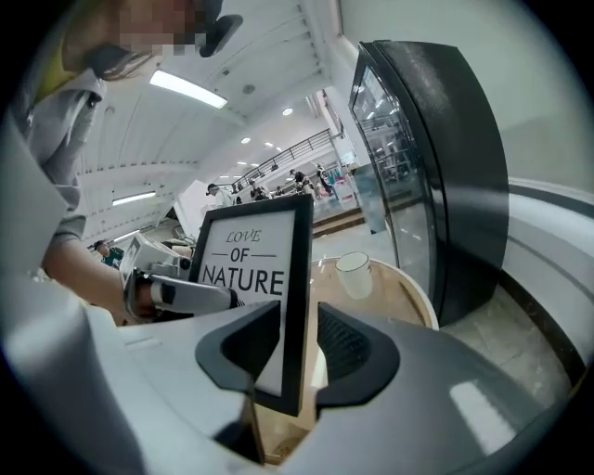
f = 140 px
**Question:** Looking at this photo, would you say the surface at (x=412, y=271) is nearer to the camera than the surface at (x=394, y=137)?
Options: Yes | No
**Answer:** No

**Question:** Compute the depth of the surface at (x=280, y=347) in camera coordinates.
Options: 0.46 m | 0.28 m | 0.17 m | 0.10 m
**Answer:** 0.10 m

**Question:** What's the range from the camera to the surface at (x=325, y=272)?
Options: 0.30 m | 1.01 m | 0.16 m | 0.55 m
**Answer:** 0.55 m

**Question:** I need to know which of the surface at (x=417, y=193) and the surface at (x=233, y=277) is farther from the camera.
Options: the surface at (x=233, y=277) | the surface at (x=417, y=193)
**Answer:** the surface at (x=417, y=193)

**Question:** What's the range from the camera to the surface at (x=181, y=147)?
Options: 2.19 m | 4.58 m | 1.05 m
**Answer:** 2.19 m

